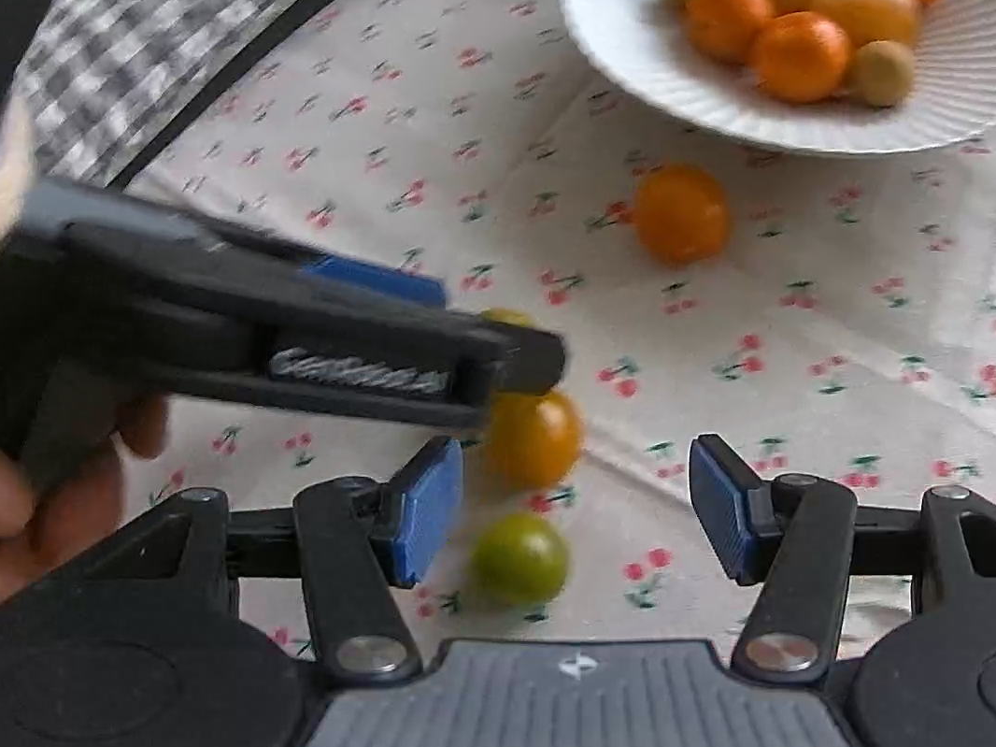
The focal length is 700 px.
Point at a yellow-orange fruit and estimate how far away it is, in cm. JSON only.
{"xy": [534, 438], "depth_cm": 19.8}
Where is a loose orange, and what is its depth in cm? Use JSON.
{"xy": [681, 212], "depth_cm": 23.6}
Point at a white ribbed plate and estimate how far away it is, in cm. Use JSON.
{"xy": [982, 65], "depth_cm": 24.3}
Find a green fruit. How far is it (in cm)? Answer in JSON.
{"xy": [519, 559], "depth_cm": 18.0}
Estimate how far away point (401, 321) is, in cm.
11.6
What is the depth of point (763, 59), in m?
0.255
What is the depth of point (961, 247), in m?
0.234
